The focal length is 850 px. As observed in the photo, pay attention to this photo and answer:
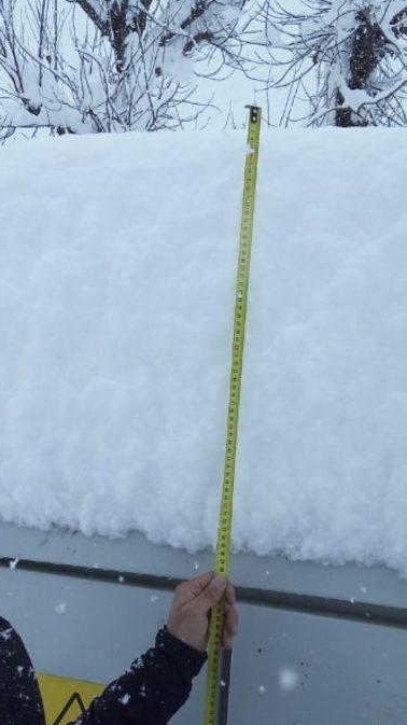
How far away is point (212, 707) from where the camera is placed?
143 cm

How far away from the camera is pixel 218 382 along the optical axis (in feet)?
4.72

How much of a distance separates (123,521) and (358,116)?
18.9 ft

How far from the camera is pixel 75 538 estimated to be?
60.4 inches

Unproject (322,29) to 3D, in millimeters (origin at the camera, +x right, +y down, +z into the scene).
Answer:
(924, -2572, 6664)

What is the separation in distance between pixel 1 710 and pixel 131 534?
0.47 m

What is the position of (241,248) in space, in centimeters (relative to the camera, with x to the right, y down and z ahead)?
(7, -20, 146)

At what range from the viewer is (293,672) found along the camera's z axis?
1377 millimetres

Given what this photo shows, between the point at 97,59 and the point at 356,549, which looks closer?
the point at 356,549

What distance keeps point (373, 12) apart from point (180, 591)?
596 centimetres

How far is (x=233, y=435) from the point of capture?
1400mm

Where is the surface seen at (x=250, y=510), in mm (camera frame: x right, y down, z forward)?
(77, 243, 1378)

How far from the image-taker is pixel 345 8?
21.3ft

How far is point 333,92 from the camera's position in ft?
22.1

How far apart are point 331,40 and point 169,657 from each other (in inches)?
243

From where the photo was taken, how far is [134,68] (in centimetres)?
706

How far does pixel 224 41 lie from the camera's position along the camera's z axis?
7555 mm

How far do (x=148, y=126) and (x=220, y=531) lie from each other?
620 cm

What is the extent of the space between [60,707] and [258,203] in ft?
3.33

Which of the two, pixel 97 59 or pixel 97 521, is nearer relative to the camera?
pixel 97 521

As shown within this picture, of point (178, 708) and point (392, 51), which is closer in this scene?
point (178, 708)
